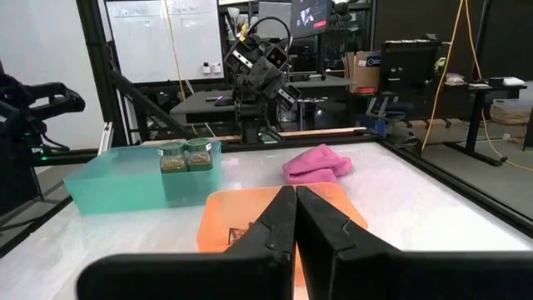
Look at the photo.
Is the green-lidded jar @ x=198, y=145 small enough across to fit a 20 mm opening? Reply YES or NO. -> NO
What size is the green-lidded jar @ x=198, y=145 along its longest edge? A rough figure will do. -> about 58 mm
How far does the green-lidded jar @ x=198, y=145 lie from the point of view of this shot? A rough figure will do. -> about 474 mm
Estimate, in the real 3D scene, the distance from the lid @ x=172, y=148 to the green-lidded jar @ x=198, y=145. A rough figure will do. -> about 43 mm
